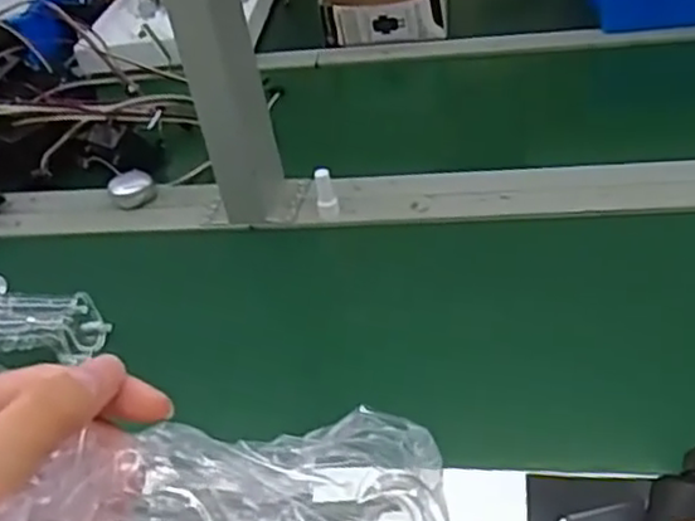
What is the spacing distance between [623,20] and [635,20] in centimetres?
1.5

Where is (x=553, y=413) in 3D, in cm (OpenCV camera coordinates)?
(17.5, 13.0, 68.6)

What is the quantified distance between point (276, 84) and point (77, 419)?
85.2cm

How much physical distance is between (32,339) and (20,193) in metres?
0.30

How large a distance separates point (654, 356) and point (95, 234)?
1.787 ft

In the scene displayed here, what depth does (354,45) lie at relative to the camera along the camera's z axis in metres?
1.13

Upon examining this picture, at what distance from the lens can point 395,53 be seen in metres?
1.08

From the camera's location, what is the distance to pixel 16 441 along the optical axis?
0.775ft

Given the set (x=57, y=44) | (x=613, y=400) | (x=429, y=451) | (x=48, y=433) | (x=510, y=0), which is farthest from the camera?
(x=510, y=0)

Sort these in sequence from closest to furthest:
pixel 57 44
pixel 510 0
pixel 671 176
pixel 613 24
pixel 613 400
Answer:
pixel 613 400 < pixel 671 176 < pixel 613 24 < pixel 57 44 < pixel 510 0

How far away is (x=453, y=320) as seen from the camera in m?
0.75

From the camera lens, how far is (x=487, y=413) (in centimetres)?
70.2

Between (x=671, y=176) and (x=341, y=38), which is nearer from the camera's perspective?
(x=671, y=176)

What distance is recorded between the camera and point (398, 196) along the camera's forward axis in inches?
31.96

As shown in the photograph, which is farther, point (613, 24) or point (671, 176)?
point (613, 24)

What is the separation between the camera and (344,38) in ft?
3.70

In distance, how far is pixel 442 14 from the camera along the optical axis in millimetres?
1106

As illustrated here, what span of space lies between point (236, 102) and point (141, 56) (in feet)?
1.74

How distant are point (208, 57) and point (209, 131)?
0.07m

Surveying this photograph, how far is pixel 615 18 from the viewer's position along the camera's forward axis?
1.07 m

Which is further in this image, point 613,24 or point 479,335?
point 613,24

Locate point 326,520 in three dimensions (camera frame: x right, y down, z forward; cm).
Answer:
(-0.6, 7.7, 24.5)

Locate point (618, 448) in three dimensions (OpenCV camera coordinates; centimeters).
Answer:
(22.1, 15.3, 65.5)
